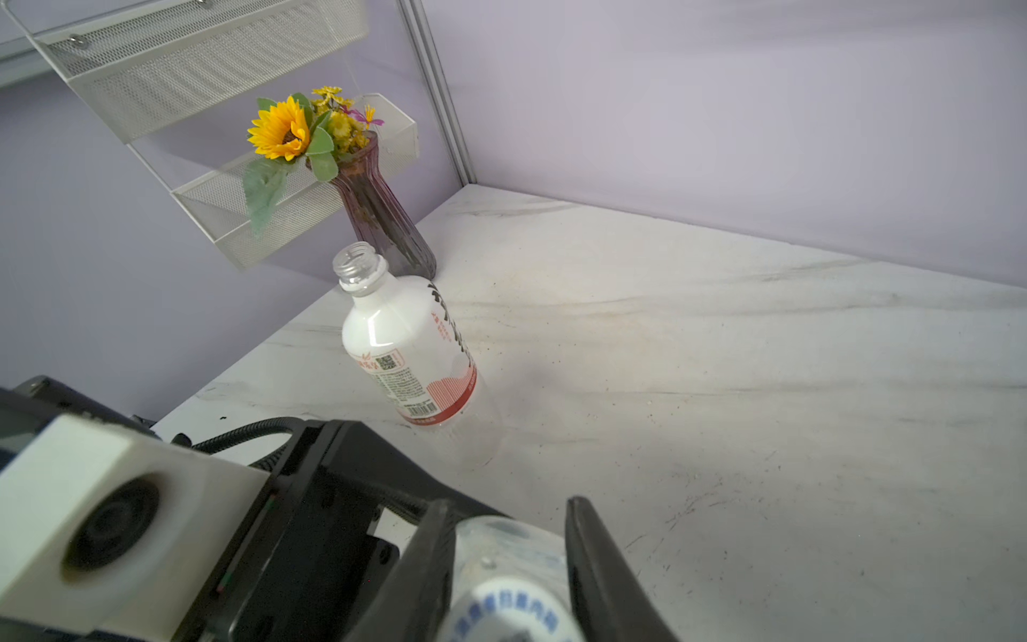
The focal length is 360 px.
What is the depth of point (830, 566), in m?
0.24
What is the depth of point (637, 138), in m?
0.52
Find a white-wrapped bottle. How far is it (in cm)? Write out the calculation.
Location: (401, 335)
Endpoints: (371, 377), (459, 333)
Span in pixels = √((459 − 371)² + (377 − 333)²) = 98 px
Real span ≈ 6.6 cm
Depth = focal length × real span ÷ span in pixels = 360 × 6.6 ÷ 98 = 24.2 cm
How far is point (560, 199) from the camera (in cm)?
69.9
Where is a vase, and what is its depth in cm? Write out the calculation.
Location: (383, 226)
Endpoints: (353, 226), (400, 204)
Span in pixels = √((400 − 353)² + (226 − 204)²) = 52 px
Real span ≈ 7.2 cm
Depth = focal length × real span ÷ span in pixels = 360 × 7.2 ÷ 52 = 49.8 cm
